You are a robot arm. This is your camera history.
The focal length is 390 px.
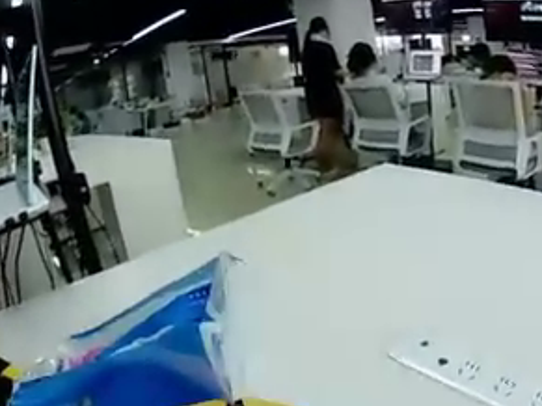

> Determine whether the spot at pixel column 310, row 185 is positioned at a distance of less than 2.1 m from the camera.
No
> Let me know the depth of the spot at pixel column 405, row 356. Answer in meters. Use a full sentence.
The z-distance from the camera to the spot at pixel column 405, row 356 is 0.36 m.
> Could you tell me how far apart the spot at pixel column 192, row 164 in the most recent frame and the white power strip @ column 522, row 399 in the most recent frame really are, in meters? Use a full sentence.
The 3D distance between the spot at pixel column 192, row 164 in the most recent frame and the white power strip @ column 522, row 399 in the most recent frame comes to 4.21 m.
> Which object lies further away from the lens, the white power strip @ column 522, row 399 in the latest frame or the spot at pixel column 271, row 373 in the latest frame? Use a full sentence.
Between the white power strip @ column 522, row 399 in the latest frame and the spot at pixel column 271, row 373 in the latest frame, the one lying at greater depth is the spot at pixel column 271, row 373 in the latest frame.
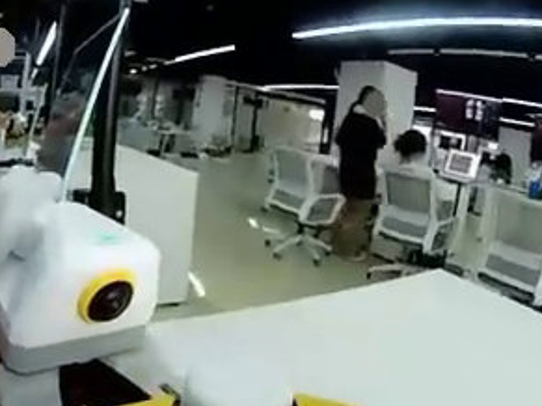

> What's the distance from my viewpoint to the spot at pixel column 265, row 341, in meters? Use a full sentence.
From the lens, the spot at pixel column 265, row 341 is about 0.50 m away.
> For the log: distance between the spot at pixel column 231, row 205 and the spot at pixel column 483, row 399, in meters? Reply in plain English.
Straight-line distance, the spot at pixel column 231, row 205 to the spot at pixel column 483, row 399: 3.86 m.
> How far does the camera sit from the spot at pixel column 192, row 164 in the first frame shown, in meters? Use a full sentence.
The spot at pixel column 192, row 164 in the first frame shown lies at roughly 4.30 m from the camera.
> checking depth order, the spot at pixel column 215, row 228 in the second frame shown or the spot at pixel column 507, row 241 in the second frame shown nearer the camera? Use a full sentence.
Comparing the spot at pixel column 215, row 228 in the second frame shown and the spot at pixel column 507, row 241 in the second frame shown, the smaller distance from the camera belongs to the spot at pixel column 507, row 241 in the second frame shown.
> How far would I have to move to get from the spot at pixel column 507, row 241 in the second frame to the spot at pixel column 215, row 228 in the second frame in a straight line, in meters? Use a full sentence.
In the real scene, the spot at pixel column 507, row 241 in the second frame and the spot at pixel column 215, row 228 in the second frame are separated by 2.43 m, point to point.
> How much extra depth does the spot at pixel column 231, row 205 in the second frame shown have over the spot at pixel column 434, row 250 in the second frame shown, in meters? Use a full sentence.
The distance from the camera to the spot at pixel column 231, row 205 in the second frame shown exceeds that to the spot at pixel column 434, row 250 in the second frame shown by 1.48 m.
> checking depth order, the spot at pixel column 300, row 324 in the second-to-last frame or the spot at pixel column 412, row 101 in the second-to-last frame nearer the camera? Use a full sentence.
Of the spot at pixel column 300, row 324 in the second-to-last frame and the spot at pixel column 412, row 101 in the second-to-last frame, the camera is closer to the spot at pixel column 300, row 324 in the second-to-last frame.
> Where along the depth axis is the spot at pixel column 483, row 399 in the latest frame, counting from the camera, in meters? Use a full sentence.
The camera sees the spot at pixel column 483, row 399 in the latest frame at a depth of 0.40 m.
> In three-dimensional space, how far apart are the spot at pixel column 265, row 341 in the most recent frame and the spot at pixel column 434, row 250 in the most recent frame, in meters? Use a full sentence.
The actual distance between the spot at pixel column 265, row 341 in the most recent frame and the spot at pixel column 434, row 250 in the most recent frame is close to 2.53 m.
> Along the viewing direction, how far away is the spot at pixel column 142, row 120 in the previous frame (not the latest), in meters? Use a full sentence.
The depth at the spot at pixel column 142, row 120 in the previous frame (not the latest) is 5.17 m.
